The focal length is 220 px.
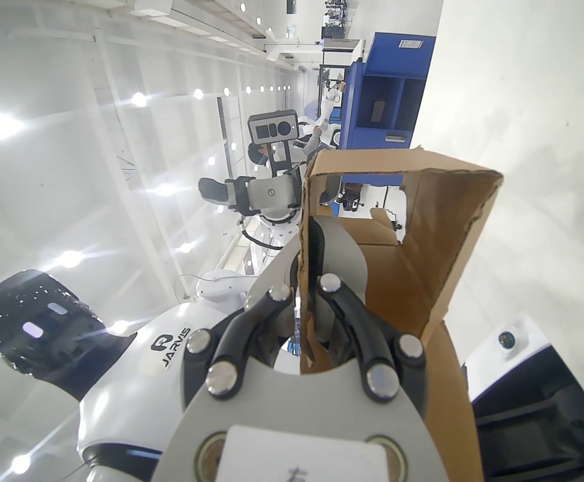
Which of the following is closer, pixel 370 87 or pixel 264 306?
pixel 264 306

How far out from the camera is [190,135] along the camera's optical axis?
4.348 meters

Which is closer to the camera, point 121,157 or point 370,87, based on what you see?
point 370,87

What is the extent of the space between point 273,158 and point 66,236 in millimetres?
3637

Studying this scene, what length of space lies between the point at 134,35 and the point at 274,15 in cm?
428.7

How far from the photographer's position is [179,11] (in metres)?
3.471

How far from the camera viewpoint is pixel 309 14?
17.857 ft

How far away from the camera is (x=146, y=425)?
27.2 centimetres

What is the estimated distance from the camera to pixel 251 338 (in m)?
0.070

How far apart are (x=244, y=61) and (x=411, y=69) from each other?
650.3 cm

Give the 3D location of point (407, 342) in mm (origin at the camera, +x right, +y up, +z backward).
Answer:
(34, -37, -67)

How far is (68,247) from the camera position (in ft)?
8.278

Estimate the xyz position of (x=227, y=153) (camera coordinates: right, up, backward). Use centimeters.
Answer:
(-180.7, 187.7, -550.2)

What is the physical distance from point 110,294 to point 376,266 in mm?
4200

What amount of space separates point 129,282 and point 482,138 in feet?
14.364

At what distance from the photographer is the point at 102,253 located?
9.612ft

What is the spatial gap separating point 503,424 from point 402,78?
4.542 feet

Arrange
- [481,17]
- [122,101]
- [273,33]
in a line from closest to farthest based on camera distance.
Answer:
[481,17], [122,101], [273,33]

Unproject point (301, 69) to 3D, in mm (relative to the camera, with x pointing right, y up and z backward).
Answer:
(92, 4832, -6580)

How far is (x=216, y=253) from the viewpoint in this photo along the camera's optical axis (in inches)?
211.26

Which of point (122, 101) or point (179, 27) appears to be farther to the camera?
point (179, 27)

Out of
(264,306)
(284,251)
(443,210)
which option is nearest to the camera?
(264,306)

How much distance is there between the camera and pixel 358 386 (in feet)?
0.182
